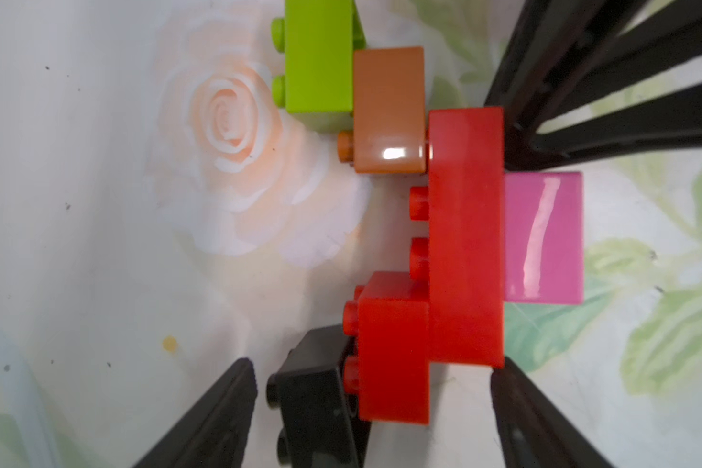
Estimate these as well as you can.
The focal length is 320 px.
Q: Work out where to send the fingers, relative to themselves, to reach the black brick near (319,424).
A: 0.017m to the left, 0.013m down, 0.005m back.
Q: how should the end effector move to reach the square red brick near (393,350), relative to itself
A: 0.005m to the right, 0.010m up, 0.001m forward.
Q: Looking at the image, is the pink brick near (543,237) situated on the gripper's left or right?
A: Right.
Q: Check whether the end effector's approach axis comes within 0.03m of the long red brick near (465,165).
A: No.
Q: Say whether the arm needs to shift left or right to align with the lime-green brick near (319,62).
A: Left.
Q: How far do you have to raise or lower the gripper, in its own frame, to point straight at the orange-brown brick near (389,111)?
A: 0.066m up.
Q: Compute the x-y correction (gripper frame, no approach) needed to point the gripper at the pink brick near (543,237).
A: 0.048m to the right, 0.036m up.
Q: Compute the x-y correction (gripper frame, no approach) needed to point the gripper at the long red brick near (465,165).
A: 0.025m to the right, 0.055m up.
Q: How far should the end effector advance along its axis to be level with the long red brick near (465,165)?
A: About 0.021m.
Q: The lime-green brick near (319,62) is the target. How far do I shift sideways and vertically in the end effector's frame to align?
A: 0.017m to the left, 0.078m up.
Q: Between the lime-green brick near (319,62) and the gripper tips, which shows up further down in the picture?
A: The gripper tips.
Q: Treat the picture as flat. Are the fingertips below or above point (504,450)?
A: Above.
